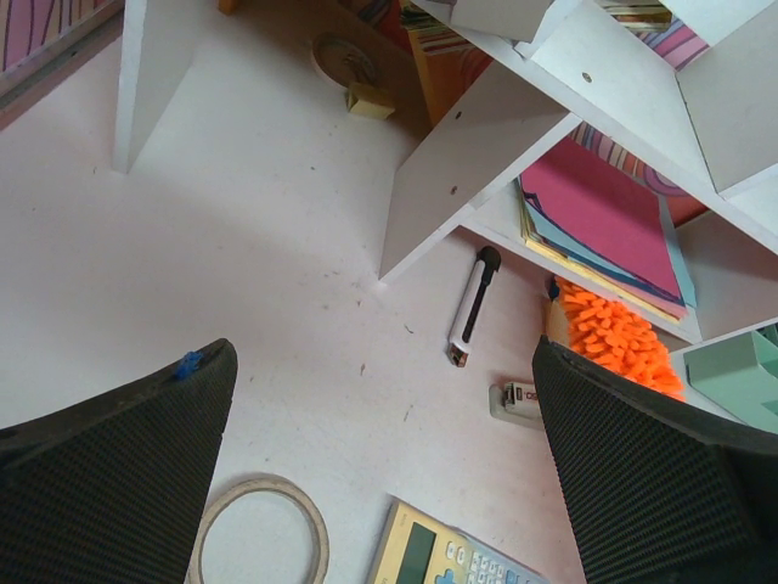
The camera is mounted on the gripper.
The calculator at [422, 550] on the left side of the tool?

No

